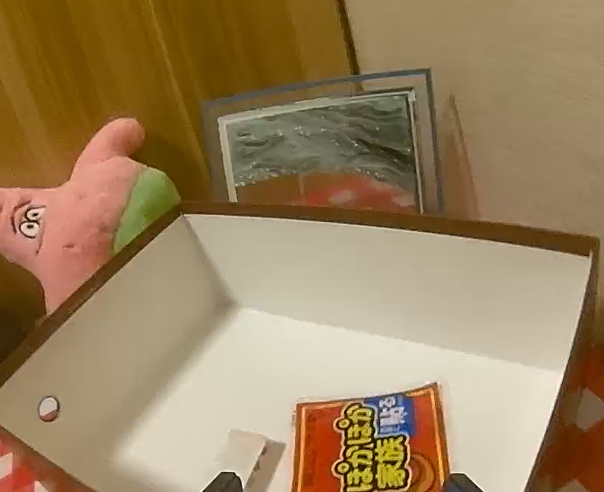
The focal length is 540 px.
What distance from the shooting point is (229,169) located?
1.703 ft

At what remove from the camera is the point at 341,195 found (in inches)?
19.18

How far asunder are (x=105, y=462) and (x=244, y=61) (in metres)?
0.428

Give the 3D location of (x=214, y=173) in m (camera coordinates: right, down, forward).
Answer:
(-0.085, -0.072, 0.526)

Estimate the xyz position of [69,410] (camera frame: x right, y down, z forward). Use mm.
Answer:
(-181, 119, 382)

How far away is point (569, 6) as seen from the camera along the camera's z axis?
281 mm

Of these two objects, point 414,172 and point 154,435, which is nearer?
point 154,435

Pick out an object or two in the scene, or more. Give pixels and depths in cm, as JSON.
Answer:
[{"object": "small white slip", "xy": [245, 455], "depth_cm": 34.2}, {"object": "box", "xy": [168, 316], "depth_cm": 46.4}]

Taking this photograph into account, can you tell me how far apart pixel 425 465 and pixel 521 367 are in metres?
0.105

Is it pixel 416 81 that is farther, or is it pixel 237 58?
pixel 237 58

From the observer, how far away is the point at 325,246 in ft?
1.308

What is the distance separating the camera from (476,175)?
47.3cm

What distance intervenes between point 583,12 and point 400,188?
229mm

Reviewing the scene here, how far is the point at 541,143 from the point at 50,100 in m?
0.471

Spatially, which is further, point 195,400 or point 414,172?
point 414,172

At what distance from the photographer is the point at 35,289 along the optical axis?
599 millimetres

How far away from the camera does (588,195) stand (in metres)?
0.332

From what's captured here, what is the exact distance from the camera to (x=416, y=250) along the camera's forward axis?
0.354 metres
